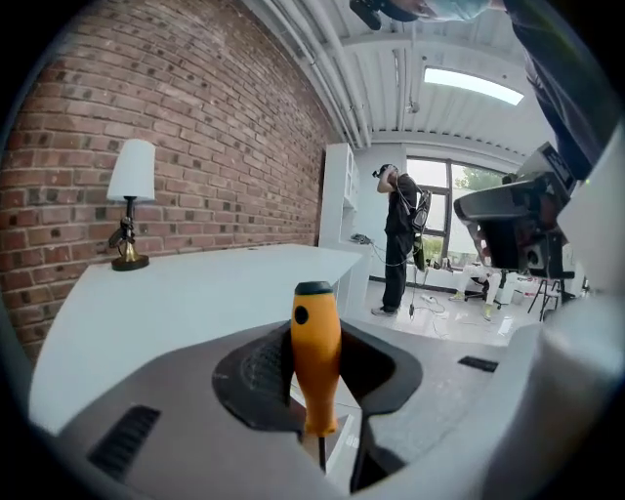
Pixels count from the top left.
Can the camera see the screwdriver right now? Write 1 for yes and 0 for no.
1

